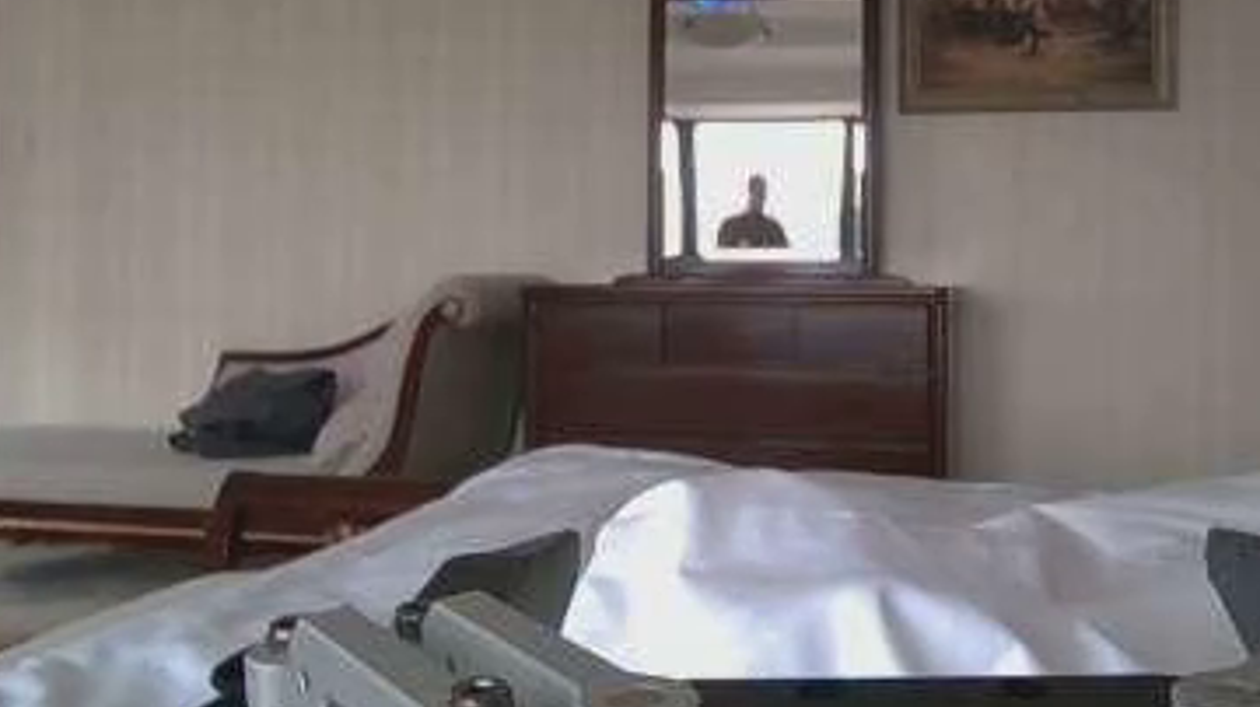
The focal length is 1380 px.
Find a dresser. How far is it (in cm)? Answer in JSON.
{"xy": [810, 372], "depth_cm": 364.8}
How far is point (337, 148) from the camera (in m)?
4.39
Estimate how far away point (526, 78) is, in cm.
429.4
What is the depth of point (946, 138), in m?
4.08
